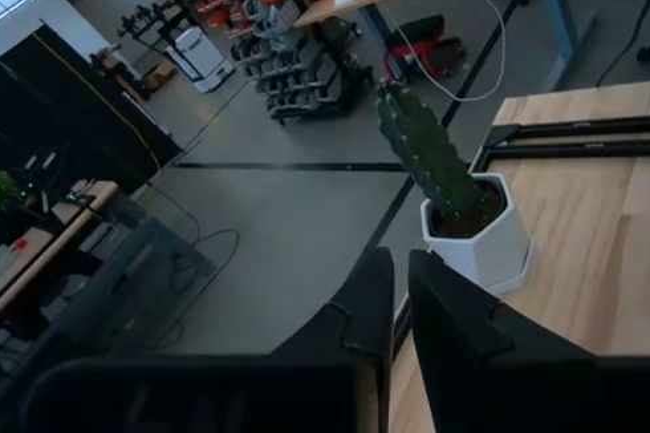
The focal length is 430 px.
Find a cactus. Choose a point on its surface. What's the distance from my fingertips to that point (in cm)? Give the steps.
Where the fingertips would meet: pixel (399, 273), depth ≈ 11.0 cm
Cactus: pixel (414, 133), depth ≈ 49.0 cm
Forward = object depth − fingertip depth = 49.0 − 11.0 = 38.0 cm
Right of the fingertips ≈ 5.2 cm
Down from the fingertips ≈ -9.2 cm
Straight-line distance = √(forward² + right² + down²) = √(38.0² + 5.2² + (-9.2)²) = 39.4 cm
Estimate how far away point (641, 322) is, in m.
0.52
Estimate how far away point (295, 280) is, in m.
2.38
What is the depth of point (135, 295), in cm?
280.9
